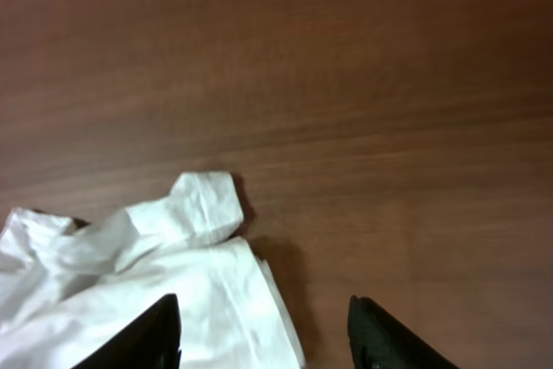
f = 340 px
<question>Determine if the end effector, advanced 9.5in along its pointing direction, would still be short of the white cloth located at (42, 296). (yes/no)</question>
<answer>no</answer>
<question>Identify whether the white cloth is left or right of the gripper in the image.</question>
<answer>left</answer>
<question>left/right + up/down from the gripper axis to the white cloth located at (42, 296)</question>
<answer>7.1in to the left / 4.5in down</answer>
